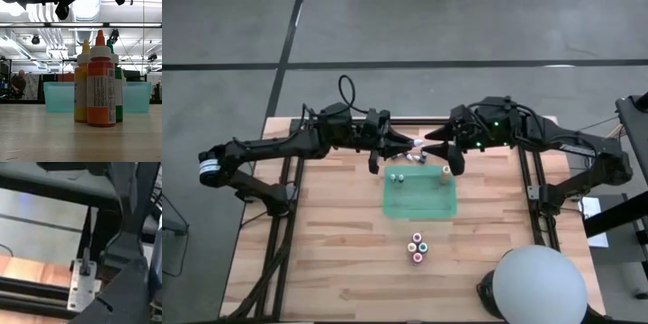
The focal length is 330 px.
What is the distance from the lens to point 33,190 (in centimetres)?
92.7

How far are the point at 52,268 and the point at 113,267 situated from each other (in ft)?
0.772

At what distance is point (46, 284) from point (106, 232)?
12.93 inches

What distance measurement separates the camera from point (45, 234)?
9.027ft

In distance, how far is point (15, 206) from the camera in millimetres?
3135

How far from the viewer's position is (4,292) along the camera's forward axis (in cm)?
68.3

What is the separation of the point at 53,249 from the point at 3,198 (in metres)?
0.966

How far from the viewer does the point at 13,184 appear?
924mm

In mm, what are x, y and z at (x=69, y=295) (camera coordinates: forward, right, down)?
(676, -18, 103)

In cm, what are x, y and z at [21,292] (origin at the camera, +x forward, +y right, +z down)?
(69.3, -11.1, 9.6)

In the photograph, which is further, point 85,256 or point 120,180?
point 85,256

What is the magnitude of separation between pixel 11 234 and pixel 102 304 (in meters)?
2.636

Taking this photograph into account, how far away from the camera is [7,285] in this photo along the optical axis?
0.691 m

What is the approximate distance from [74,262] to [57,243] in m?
1.867

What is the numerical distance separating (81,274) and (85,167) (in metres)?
0.539

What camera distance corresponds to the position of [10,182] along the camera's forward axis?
0.920 metres

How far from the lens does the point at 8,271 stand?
75.1cm

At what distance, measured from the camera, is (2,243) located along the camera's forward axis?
2524 mm

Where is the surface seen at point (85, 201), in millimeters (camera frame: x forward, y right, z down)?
(937, 14, -118)
